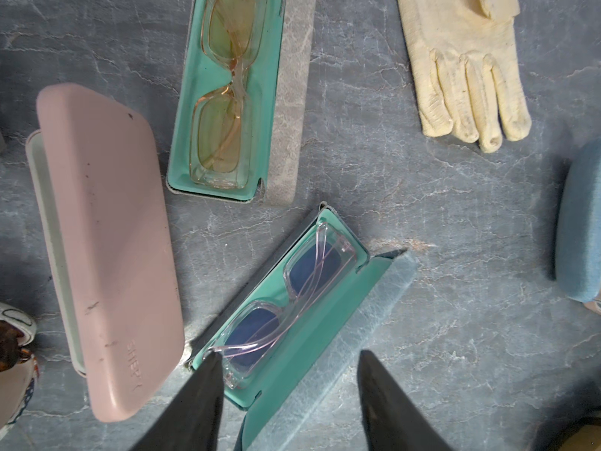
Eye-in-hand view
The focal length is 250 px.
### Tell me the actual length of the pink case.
About 15.8 centimetres, I think.

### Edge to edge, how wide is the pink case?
About 6.2 centimetres.

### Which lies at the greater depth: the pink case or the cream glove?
The cream glove.

